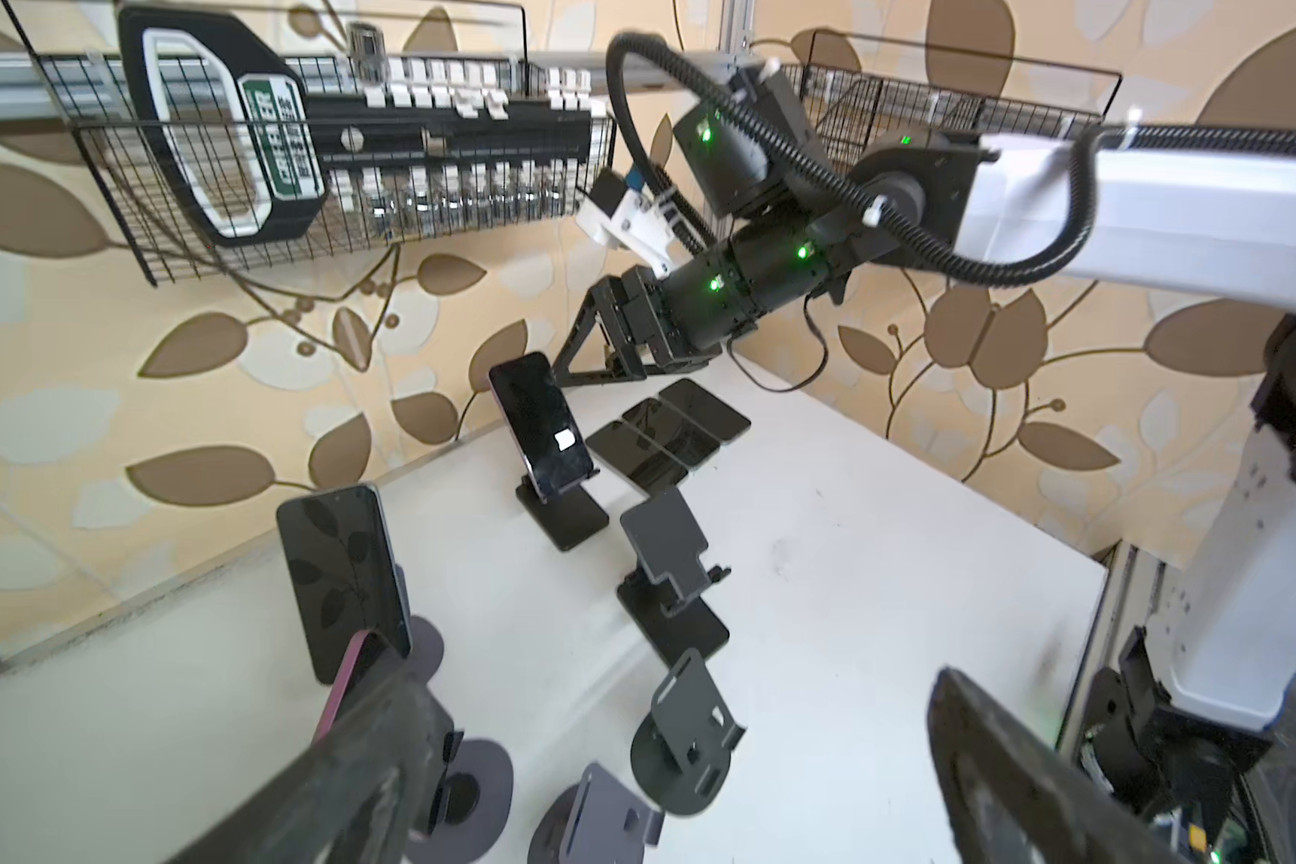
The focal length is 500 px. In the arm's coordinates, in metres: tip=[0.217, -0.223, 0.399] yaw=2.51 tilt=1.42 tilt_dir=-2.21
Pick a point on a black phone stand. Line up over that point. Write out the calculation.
Black phone stand: at (670, 542)
Where the gripper would land: below the image
Offset right in the image ≈ 0.015 m
Offset up in the image ≈ 0.272 m
Image right, in the arm's axes = (cos(yaw), sin(yaw)) = (cos(2.51), sin(2.51)) = (-0.807, 0.590)
Image up, in the arm's axes = (-sin(yaw), cos(yaw)) = (-0.590, -0.807)
Move = offset right × image right + offset up × image up = 0.015 × (-0.807, 0.590) + 0.272 × (-0.590, -0.807) = (-0.173, -0.211) m
New position = tip + move = (0.217, -0.223) + (-0.173, -0.211) = (0.044, -0.434) m
Length of the move = √((-0.173)² + (-0.211)²) = 0.273 m
Lined up already (within 0.02 m)? 0.273 ≥ 0.02, so no
